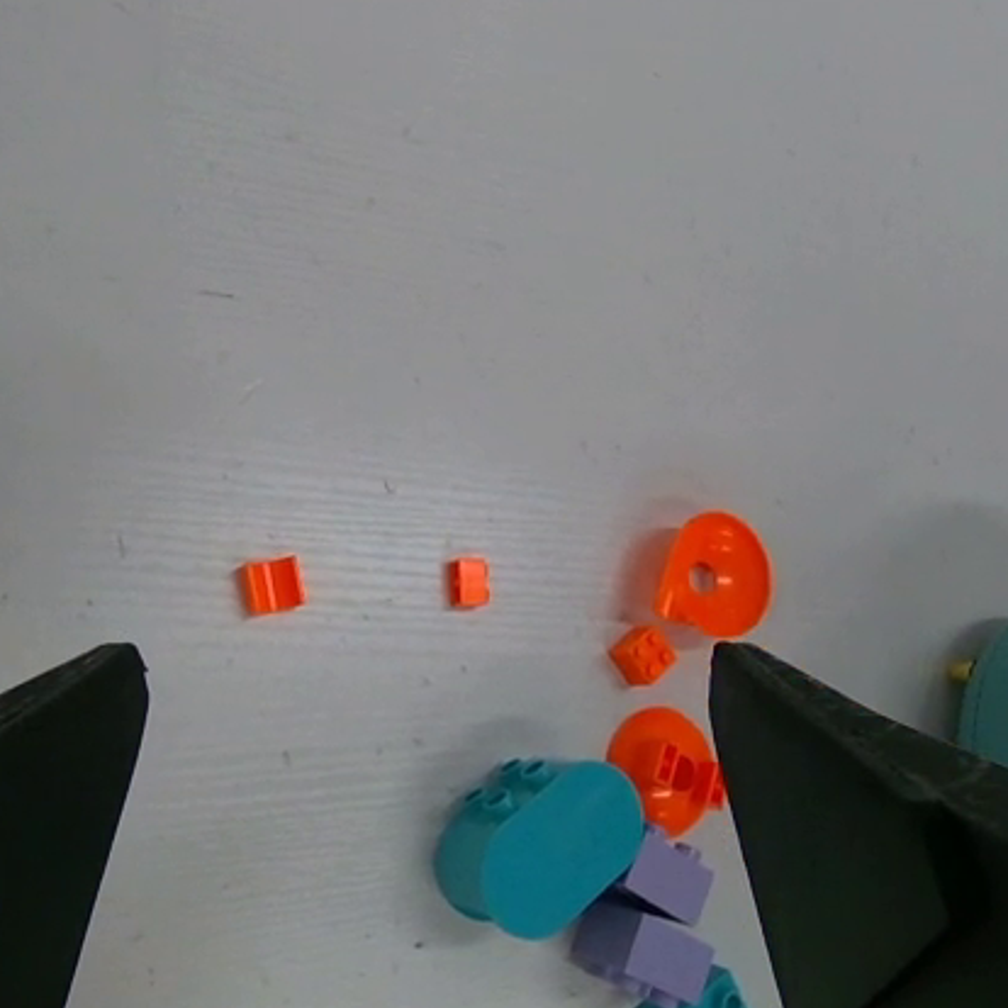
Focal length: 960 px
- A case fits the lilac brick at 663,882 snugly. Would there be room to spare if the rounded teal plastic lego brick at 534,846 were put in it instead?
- No.
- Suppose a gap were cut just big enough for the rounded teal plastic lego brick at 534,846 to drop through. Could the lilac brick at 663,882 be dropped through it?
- Yes.
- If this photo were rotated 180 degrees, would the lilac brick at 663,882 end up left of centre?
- Yes.
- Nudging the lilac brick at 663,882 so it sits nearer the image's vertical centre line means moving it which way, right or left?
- Left.
